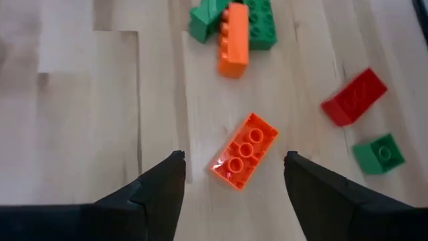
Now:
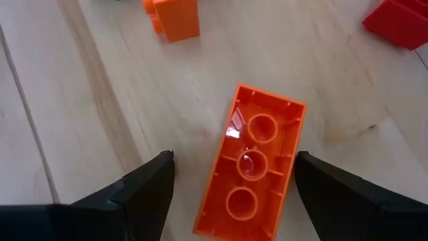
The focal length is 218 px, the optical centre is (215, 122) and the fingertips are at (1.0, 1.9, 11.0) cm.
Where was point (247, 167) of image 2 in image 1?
[243, 150]
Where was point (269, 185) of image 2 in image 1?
[249, 161]
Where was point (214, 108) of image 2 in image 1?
[233, 118]
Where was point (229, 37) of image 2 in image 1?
[254, 86]
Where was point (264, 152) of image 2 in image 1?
[253, 146]
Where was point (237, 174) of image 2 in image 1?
[238, 152]
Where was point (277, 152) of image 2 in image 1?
[259, 148]
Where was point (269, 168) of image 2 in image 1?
[252, 154]
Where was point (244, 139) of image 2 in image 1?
[245, 137]
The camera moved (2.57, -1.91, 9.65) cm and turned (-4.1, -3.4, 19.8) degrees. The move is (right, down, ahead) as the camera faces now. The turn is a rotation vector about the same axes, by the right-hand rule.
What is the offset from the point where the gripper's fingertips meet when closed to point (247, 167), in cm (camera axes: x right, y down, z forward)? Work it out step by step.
Match in image 1: (243, 150)
Lens distortion: small
Without the rotation = (243, 150) rotated by (4.1, 3.4, -19.8) degrees = (261, 121)
Disparity in y = 121 - 167 = -46 px
Pixels from centre = 121 - 122 = -1 px
Depth = (focal length · move down - pixels from centre · move ahead) / disparity = (218 · (-1.91) - (-1) · 9.65) / (-46) = (-416.38 - (-9.65)) / (-46) = -406.73 / (-46) = 8.8 cm
Right of the camera = (x - centre x) · depth / focal length = (247 - 215) · 8.8 / 218 = 1.3 cm
Down from the camera = (y - centre y) · depth / focal length = (167 - 122) · 8.8 / 218 = 1.8 cm
From the fingertips = (right, down, depth) - fingertips = (1.3, 1.8, 8.8) - (1.0, 1.9, 11.0) = (0.3, -0.1, -2.2) cm
Would closing now pinch that exact spot? yes
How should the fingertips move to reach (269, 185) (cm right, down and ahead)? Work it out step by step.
Match in image 1: (249, 161)
Lens distortion: small
Without the rotation = (249, 161) rotated by (4.1, 3.4, -19.8) degrees = (270, 130)
Disparity in y = 130 - 185 = -55 px
Pixels from centre = 130 - 122 = 8 px
Depth = (focal length · move down - pixels from centre · move ahead) / disparity = (218 · (-1.91) - 8 · 9.65) / (-55) = (-416.38 - 77.2) / (-55) = -493.58 / (-55) = 9.0 cm
Right of the camera = (x - centre x) · depth / focal length = (269 - 215) · 9.0 / 218 = 2.2 cm
Down from the camera = (y - centre y) · depth / focal length = (185 - 122) · 9.0 / 218 = 2.6 cm
From the fingertips = (right, down, depth) - fingertips = (2.2, 2.6, 9.0) - (1.0, 1.9, 11.0) = (1.2, 0.7, -2.0) cm
Would closing now pinch that exact spot? yes
